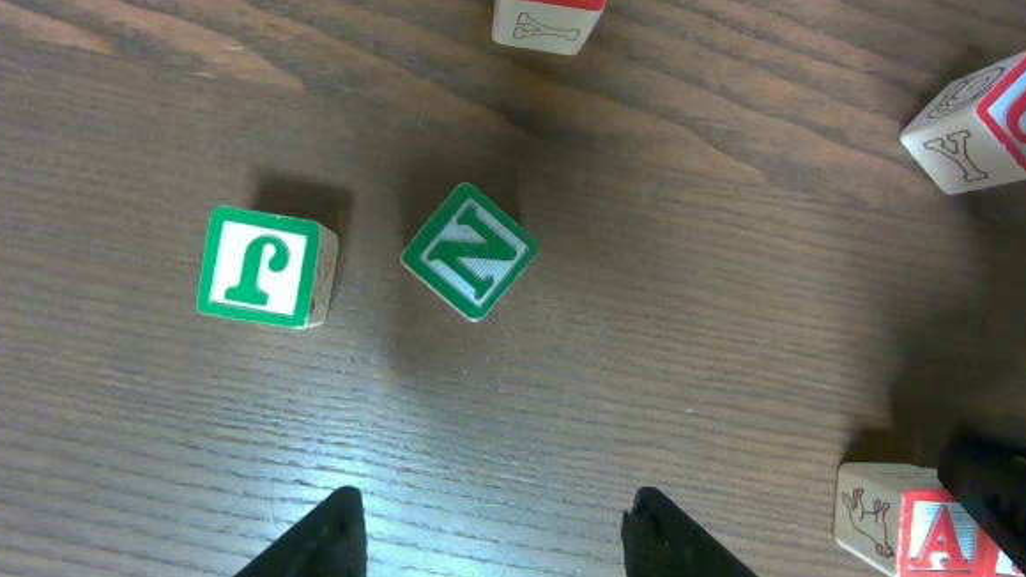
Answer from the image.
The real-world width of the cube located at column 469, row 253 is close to 3 cm.
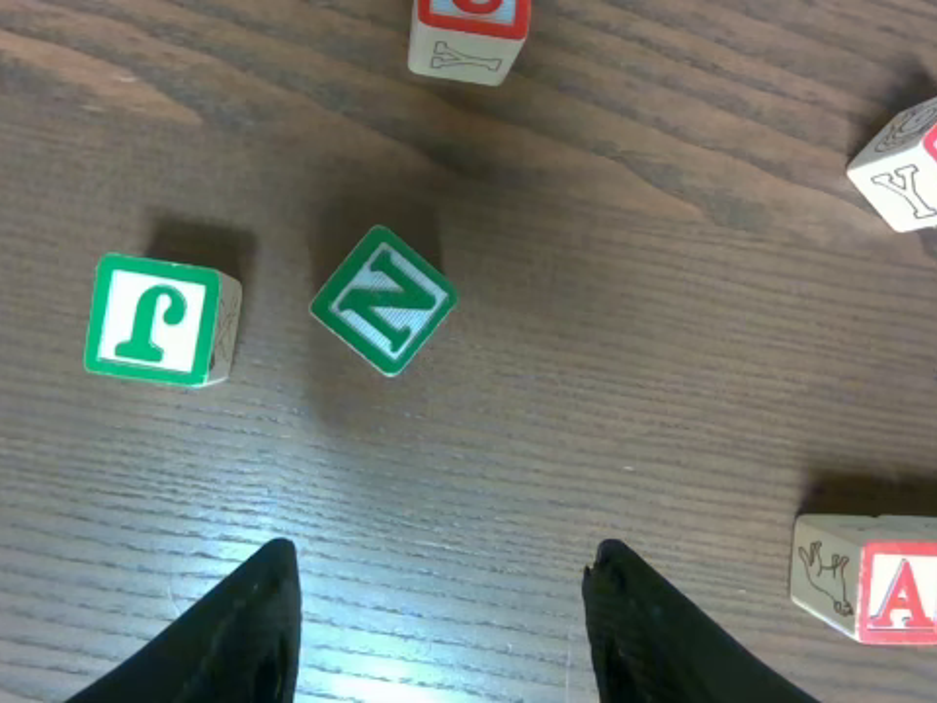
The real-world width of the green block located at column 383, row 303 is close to 3 cm.
